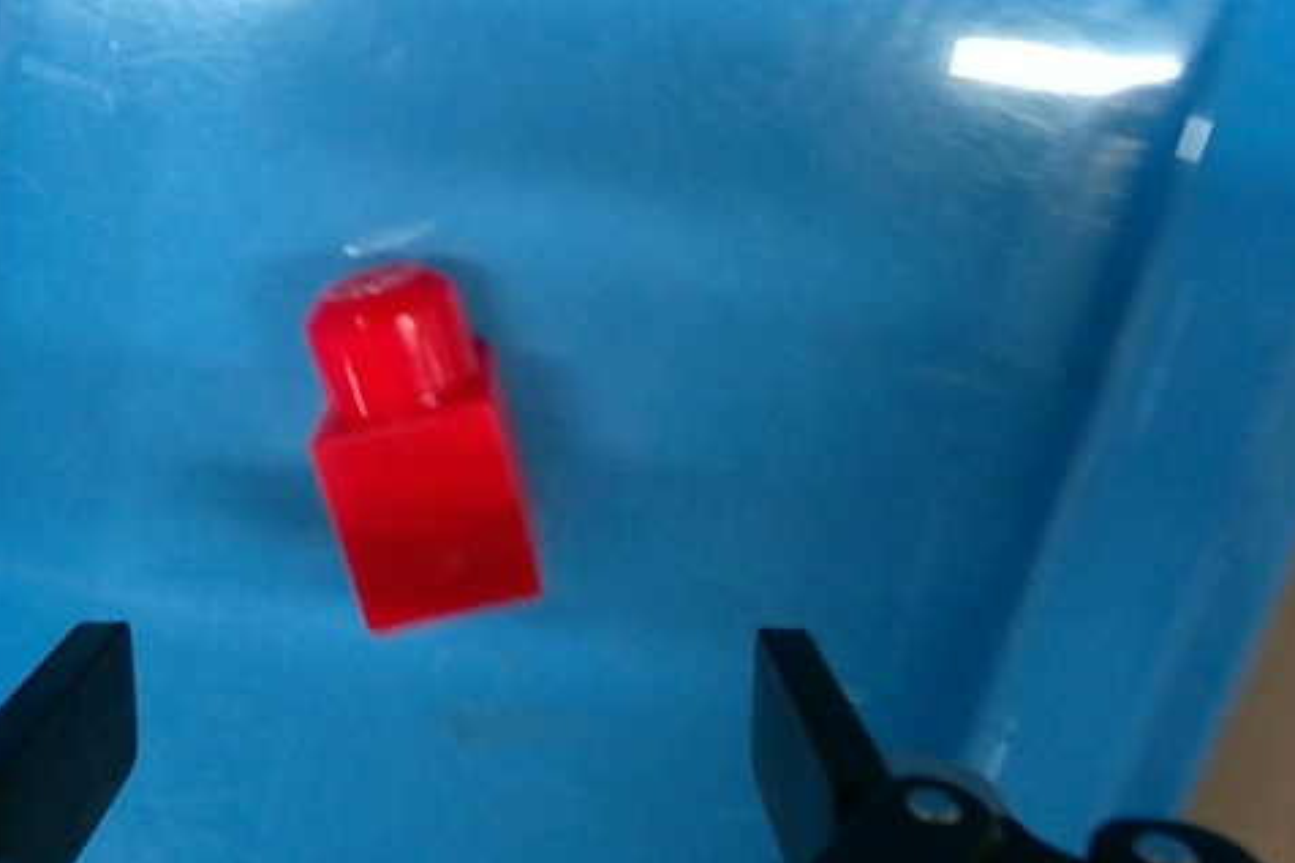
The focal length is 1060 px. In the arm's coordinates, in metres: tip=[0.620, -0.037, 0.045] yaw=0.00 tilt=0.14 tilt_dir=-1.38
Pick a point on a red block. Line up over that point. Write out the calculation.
Red block: pixel (414, 477)
Spot straight below the gripper: (445, 636)
Error right in the picture ≈ -0.004 m
Error up in the picture ≈ 0.030 m
Picture right, in the arm's axes = (cos(yaw), sin(yaw)) = (cos(0.00), sin(0.00)) = (1.000, 0.000)
Picture up, in the arm's axes = (-sin(yaw), cos(yaw)) = (0.000, 1.000)
Move = error right × picture right + error up × picture up = -0.004 × (1.000, 0.000) + 0.030 × (0.000, 1.000) = (-0.004, 0.030) m
New position = tip + move = (0.620, -0.037) + (-0.004, 0.030) = (0.616, -0.007) m
Distance to move = √((-0.004)² + 0.030²) = 0.030 m
Lined up before the move (within 0.02 m)? 0.030 ≥ 0.02, so no
